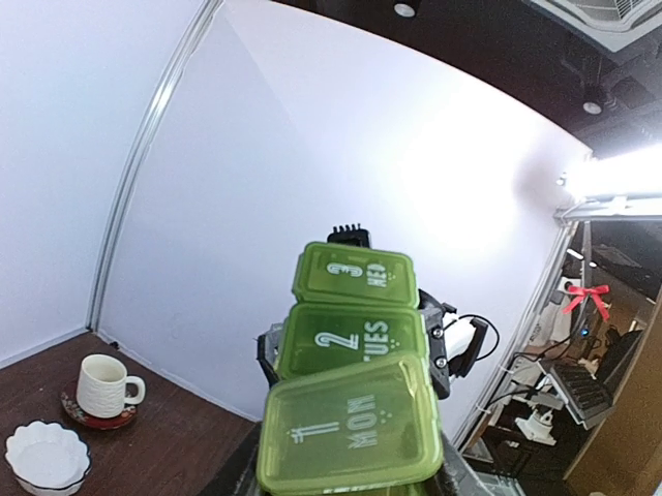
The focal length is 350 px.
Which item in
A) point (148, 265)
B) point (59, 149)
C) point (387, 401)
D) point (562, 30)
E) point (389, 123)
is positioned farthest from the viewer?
point (562, 30)

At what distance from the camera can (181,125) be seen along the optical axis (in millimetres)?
756

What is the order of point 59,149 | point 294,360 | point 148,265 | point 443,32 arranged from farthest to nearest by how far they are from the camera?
point 443,32, point 148,265, point 59,149, point 294,360

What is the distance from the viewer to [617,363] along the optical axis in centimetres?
229.0

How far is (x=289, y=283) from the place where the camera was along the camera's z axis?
2.522 ft

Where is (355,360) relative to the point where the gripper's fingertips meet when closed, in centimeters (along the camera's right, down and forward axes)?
(0.3, -2.8, -0.9)

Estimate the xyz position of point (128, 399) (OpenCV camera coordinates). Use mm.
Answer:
(-419, 279, 565)

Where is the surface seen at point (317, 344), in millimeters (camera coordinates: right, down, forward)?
(-6, 22, 88)

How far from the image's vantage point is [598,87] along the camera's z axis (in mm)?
1857

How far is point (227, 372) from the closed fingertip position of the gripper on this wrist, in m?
0.79

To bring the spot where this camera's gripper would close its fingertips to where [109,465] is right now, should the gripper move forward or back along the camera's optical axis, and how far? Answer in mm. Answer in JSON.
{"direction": "forward", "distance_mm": 324}

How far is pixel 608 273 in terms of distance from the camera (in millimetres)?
4520

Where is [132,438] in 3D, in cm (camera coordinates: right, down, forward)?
(-38.1, 33.1, 50.4)

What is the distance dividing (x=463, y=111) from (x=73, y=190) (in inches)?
34.82

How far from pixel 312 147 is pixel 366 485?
29.54 inches

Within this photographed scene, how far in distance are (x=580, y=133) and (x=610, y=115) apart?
16.47 inches

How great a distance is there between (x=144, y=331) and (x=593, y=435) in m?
3.29

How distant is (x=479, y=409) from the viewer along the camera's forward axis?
0.75m

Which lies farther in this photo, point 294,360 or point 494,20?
point 494,20

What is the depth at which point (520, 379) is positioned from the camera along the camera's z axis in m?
0.76

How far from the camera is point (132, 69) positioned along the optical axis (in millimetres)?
610

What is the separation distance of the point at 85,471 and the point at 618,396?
333.4cm

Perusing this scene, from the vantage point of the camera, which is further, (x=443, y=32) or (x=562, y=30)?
(x=443, y=32)

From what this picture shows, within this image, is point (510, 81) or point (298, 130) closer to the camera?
point (298, 130)

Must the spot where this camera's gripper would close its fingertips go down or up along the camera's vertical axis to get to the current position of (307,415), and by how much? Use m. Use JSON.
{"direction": "up", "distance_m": 0.020}

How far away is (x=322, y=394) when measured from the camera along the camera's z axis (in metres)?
0.07

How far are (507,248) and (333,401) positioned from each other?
2.524 ft
